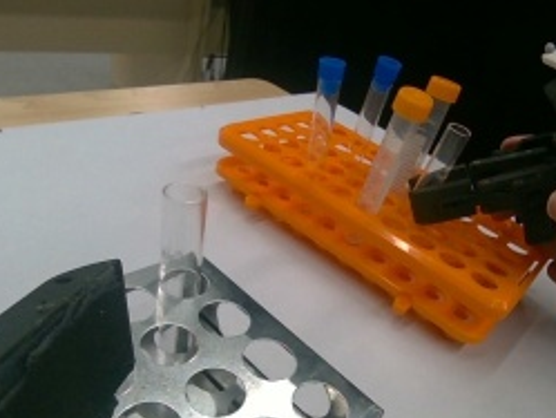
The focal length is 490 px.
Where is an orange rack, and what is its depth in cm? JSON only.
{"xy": [456, 269], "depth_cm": 29.5}
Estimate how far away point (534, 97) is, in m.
1.03
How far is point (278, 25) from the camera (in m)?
1.41
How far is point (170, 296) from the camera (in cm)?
17.7
